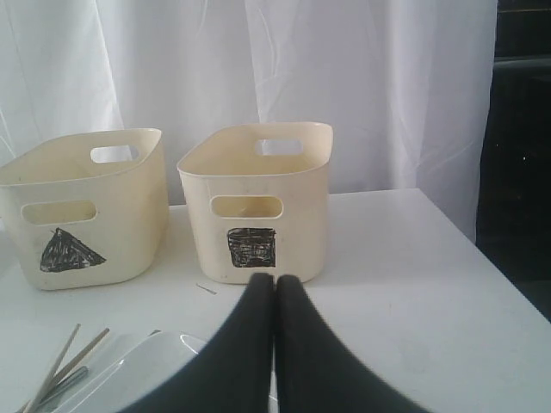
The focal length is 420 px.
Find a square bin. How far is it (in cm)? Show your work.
Location: (259, 194)
Edges: (187, 203), (327, 203)
Size in pixels = 327 − 187 = 140 px
Actual size ≈ 16.5 cm
Distance from the camera = focal length × actual size ÷ size in pixels = 420 × 16.5 ÷ 140 = 49.5 cm
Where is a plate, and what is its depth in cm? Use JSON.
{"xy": [147, 371], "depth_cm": 40.5}
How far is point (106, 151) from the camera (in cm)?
71.1
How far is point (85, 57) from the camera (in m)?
0.703
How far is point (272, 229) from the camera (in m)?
0.488
